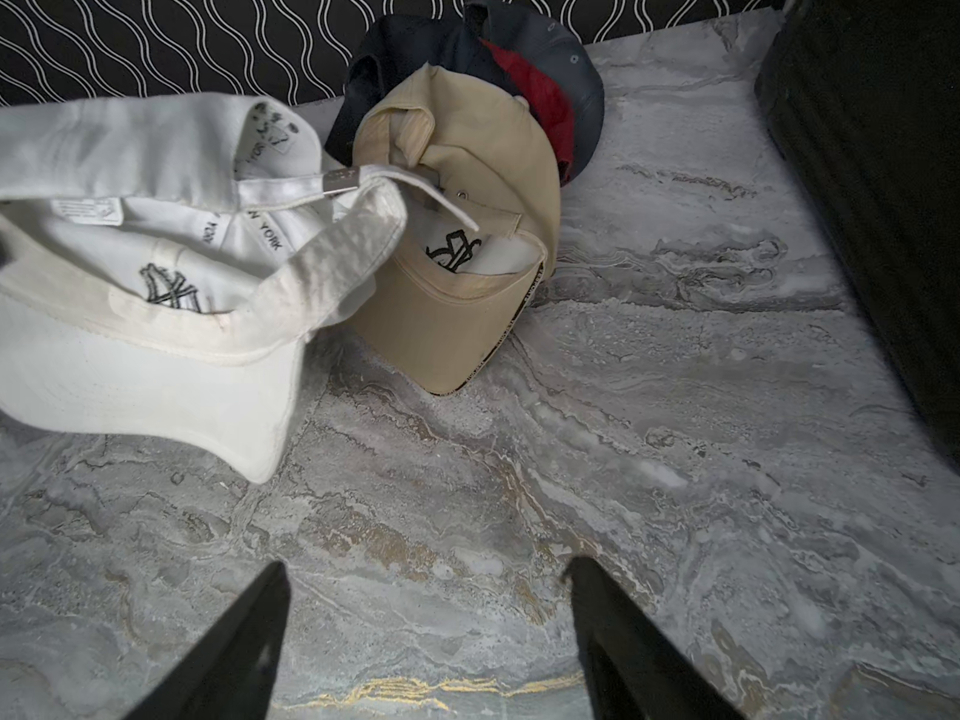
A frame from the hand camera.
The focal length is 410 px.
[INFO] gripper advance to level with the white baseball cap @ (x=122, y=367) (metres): 0.154
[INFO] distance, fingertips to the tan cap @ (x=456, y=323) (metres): 0.261
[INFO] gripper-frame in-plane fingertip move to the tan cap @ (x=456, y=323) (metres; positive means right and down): 0.015, 0.047
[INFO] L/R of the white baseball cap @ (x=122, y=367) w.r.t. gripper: left
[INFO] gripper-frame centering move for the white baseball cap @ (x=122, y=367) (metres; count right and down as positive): -0.192, 0.031
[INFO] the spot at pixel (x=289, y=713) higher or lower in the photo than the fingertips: lower
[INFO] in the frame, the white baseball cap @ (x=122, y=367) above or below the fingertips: above
